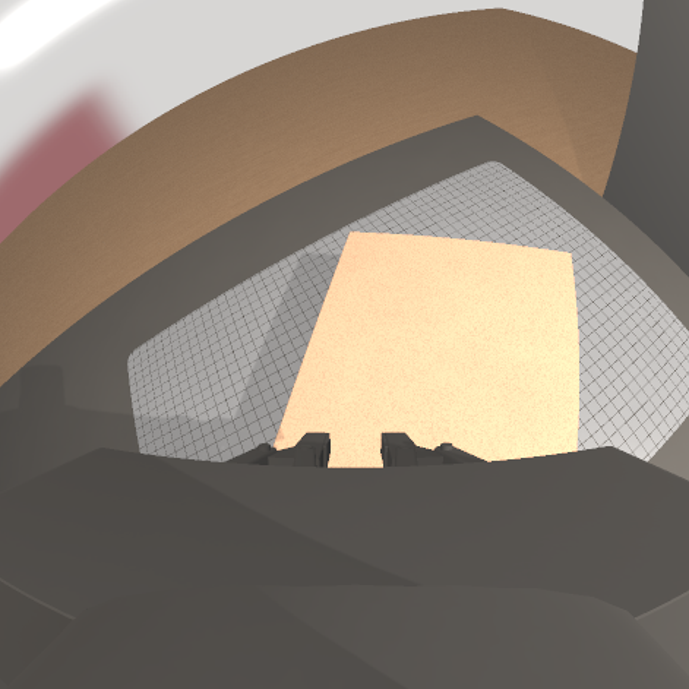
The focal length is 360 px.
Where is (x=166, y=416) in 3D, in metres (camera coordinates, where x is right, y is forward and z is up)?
(-0.207, 0.382, -0.083)

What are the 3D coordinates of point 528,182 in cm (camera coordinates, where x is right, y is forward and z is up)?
(26.2, 43.6, 23.1)

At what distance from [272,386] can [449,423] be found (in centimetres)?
19.8

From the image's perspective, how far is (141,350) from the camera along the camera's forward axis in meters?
0.442

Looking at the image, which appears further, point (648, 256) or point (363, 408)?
point (648, 256)

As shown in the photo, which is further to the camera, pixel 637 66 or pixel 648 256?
pixel 637 66

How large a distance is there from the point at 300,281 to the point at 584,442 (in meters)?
0.352

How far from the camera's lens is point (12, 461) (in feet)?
1.360

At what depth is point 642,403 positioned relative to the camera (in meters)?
0.265

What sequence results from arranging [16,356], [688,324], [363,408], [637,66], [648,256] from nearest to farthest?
[363,408] < [688,324] < [648,256] < [637,66] < [16,356]

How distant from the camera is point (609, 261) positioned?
13.58 inches

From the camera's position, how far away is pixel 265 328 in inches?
16.04

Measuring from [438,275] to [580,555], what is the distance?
27.7cm

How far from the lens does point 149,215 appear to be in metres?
2.009

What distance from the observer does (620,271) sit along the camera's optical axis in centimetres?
33.5

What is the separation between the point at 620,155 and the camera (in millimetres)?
890

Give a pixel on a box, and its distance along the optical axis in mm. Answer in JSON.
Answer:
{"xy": [441, 351], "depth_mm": 260}

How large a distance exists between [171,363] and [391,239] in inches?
11.78
